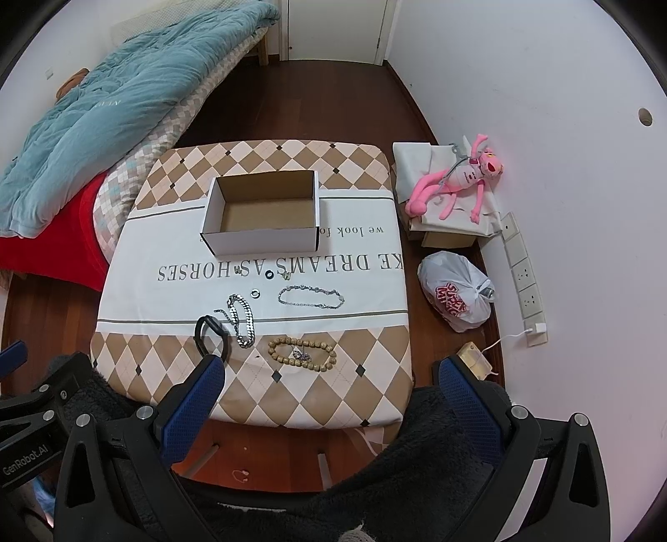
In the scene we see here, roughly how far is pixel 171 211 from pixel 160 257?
10.7 centimetres

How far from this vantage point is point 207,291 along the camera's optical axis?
38.0 cm

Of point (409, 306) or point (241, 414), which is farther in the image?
point (409, 306)

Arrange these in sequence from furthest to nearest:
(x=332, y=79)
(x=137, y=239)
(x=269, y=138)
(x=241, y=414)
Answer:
(x=332, y=79), (x=269, y=138), (x=137, y=239), (x=241, y=414)

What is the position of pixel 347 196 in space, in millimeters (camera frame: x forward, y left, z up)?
(472, -32, 167)

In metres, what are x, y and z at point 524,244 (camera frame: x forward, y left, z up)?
(0.634, -0.609, 0.121)

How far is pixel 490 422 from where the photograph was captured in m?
0.063

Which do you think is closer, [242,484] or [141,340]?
[141,340]

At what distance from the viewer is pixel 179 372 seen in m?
0.328

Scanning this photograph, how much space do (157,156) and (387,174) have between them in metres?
0.613

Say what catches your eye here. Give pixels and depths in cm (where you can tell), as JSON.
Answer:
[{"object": "empty cardboard box", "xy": [262, 216], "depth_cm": 43.7}, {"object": "beaded bracelet", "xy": [302, 355]}]

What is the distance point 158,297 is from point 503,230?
38.82 inches

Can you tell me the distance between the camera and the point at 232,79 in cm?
145.5

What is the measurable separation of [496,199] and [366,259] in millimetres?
682

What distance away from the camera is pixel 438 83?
0.967 m

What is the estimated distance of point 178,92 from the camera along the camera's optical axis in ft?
1.665

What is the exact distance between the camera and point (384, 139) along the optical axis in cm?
123.2

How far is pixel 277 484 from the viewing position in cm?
60.8
